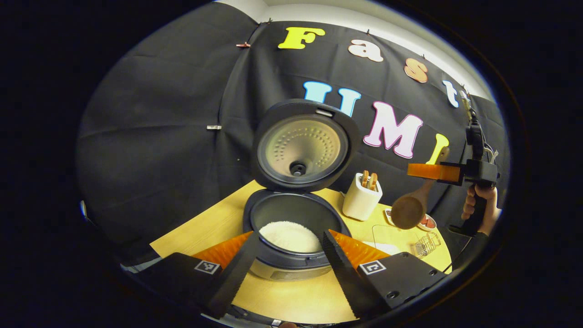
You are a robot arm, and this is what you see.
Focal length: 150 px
What is the true 3D distance from the rice cooker seen at <291, 246> to point <228, 68>? No need to be exact.
Estimated: 111 cm.
is the camera less than 10 cm away from point <249, 234>
No.
Camera-to-rice cooker seen at <291, 246> range? No need to be exact.
Maybe 30 cm.
How much distance separates the camera from the white chopstick holder seen at <362, 198>? No need to be exact.
The white chopstick holder seen at <362, 198> sits about 52 cm away.
the depth at point <304, 211>? No need to be exact.
Around 39 cm.
Depth-wise, point <298, 225> or point <228, 68>: which comes first?
Point <298, 225>.
Point <228, 108> — depth? No need to be exact.
Roughly 83 cm.
